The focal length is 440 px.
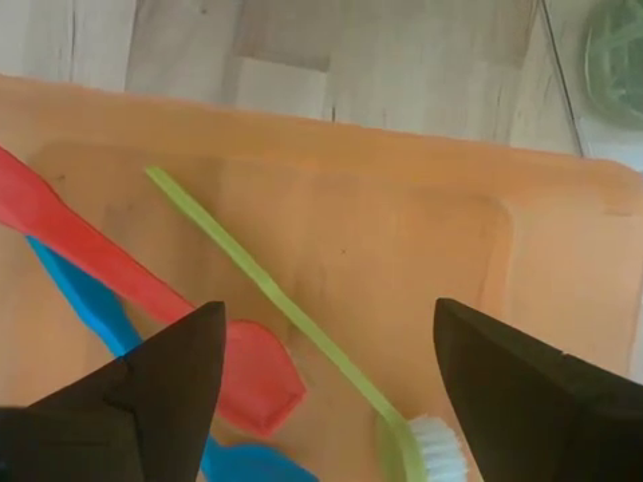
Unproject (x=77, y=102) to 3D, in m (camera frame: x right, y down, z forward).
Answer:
(-0.112, -0.063, 0.191)

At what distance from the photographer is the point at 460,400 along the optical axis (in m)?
0.095

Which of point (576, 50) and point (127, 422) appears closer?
point (127, 422)

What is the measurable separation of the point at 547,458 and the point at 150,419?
0.198ft

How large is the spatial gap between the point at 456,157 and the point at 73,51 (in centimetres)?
18.5

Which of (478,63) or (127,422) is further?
(478,63)

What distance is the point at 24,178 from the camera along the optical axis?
5.34 inches

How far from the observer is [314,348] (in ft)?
0.685

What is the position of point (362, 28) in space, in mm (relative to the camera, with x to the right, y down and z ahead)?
(19, -100, 206)

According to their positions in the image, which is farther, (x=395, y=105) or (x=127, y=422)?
(x=395, y=105)

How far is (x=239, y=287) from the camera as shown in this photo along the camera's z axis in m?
0.203

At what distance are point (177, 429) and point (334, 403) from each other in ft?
0.496

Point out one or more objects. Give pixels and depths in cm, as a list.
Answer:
- orange tray [537, 268]: 22.2 cm

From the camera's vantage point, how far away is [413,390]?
0.215 m

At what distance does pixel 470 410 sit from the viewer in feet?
0.295

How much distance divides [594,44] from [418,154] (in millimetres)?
98

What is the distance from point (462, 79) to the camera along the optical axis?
0.214 metres

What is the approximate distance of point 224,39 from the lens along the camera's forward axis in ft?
0.651
